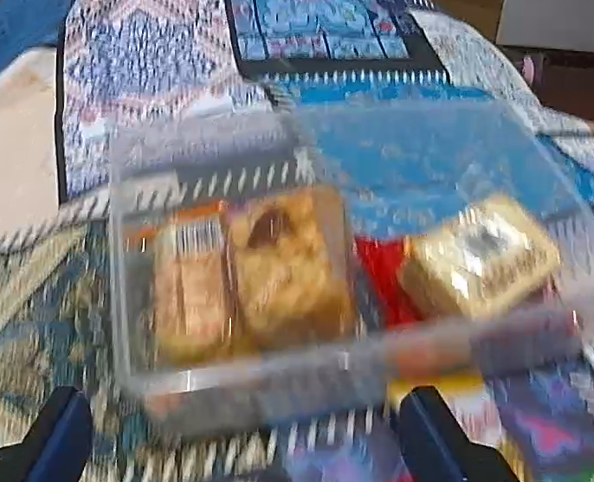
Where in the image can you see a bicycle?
no bicycle visible
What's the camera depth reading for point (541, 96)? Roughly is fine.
1.75 m
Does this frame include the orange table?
no
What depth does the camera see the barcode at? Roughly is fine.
0.26 m
